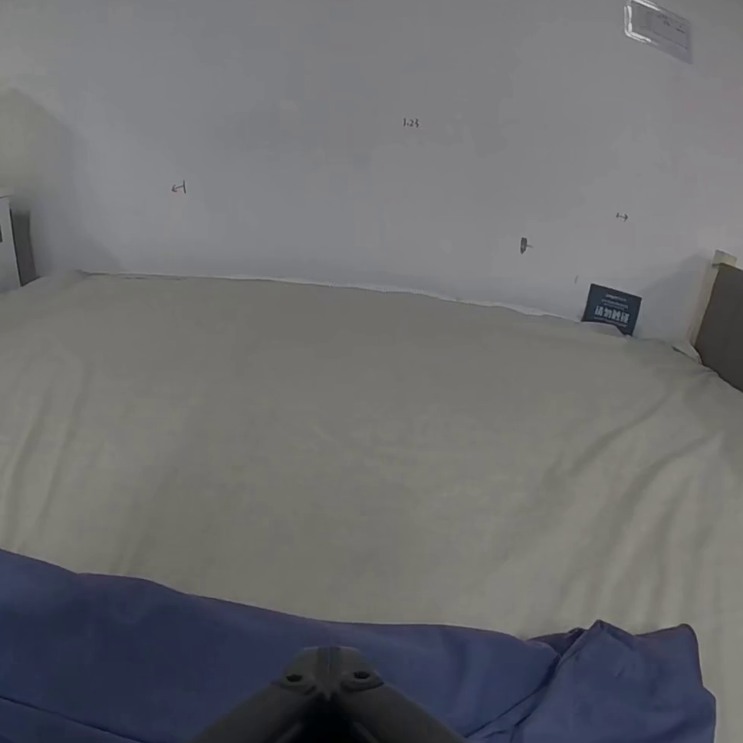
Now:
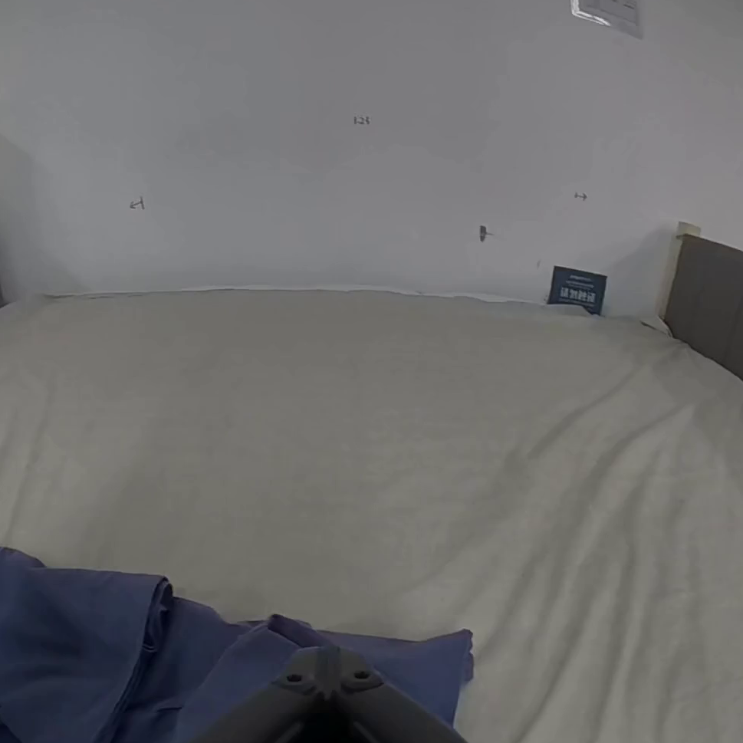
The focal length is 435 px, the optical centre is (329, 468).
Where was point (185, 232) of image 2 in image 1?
[226, 220]
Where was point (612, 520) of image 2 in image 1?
[643, 542]
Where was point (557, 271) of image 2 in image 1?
[594, 288]
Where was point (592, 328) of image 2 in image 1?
[625, 349]
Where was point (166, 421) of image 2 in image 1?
[209, 409]
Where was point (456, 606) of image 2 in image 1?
[498, 617]
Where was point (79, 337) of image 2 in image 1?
[115, 317]
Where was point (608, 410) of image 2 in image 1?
[641, 434]
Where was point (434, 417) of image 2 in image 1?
[476, 427]
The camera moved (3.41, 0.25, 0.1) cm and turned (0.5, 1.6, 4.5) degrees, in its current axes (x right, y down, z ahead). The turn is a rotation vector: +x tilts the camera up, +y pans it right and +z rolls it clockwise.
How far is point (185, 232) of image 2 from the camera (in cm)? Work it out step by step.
In image 1: (226, 220)
Lens distortion: too large to triangulate
Estimated depth ≈ 109.5 cm
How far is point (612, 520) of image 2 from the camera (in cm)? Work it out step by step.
In image 1: (643, 542)
Lens distortion: too large to triangulate
Estimated depth ≈ 37.0 cm
